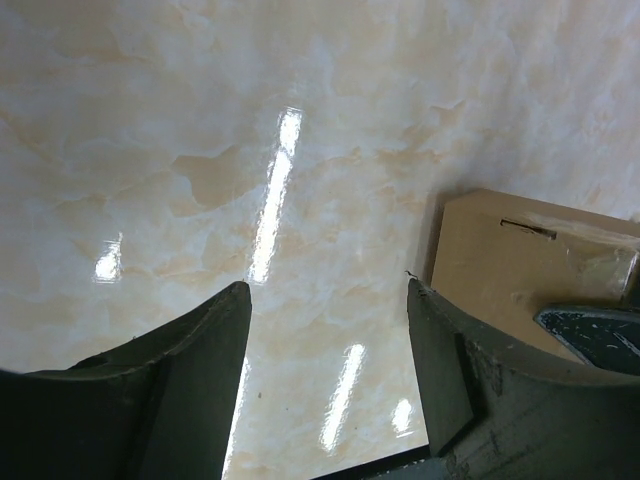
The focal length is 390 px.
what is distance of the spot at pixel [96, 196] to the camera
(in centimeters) 17.0
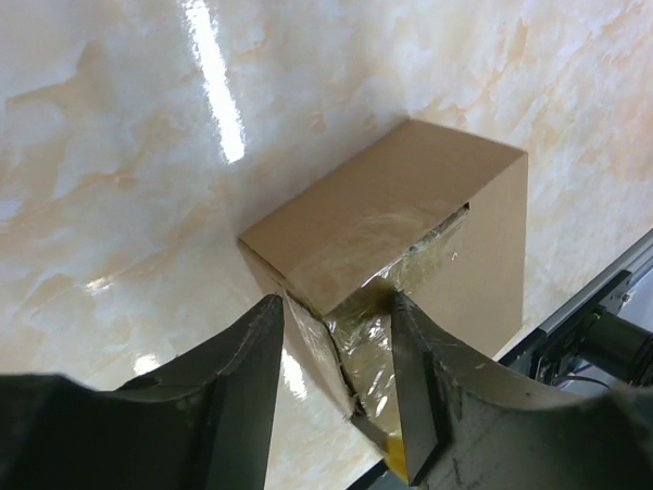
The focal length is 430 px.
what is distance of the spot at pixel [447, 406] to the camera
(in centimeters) 6.9
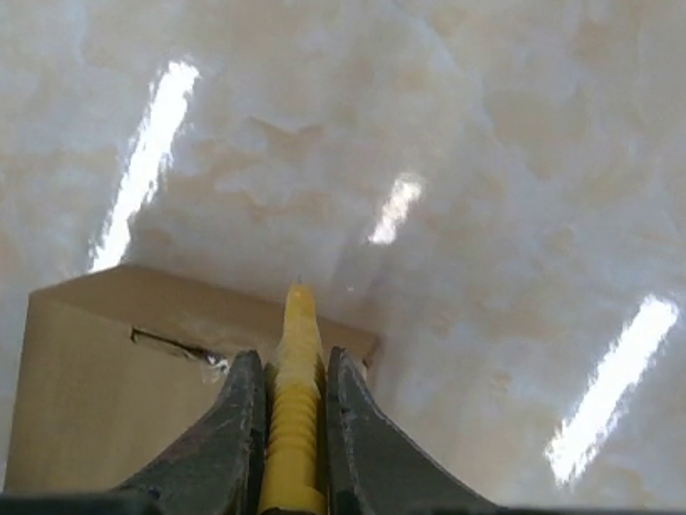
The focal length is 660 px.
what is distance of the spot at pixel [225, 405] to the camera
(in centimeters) 10.9
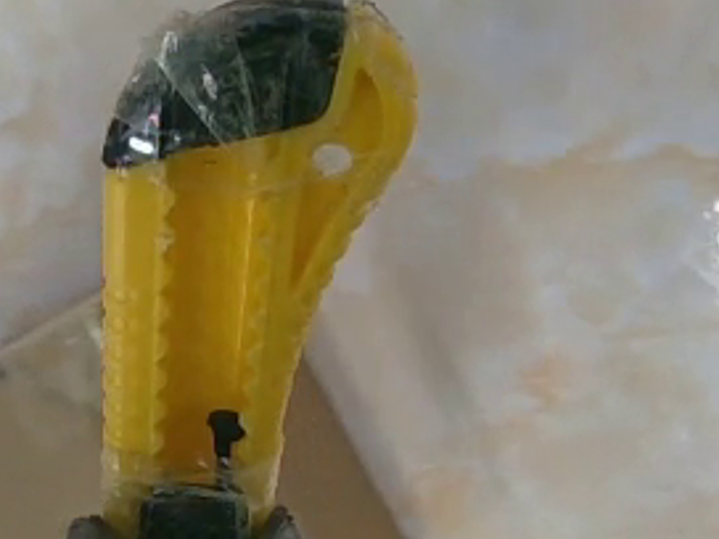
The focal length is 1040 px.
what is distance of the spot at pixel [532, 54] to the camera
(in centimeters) 23.1
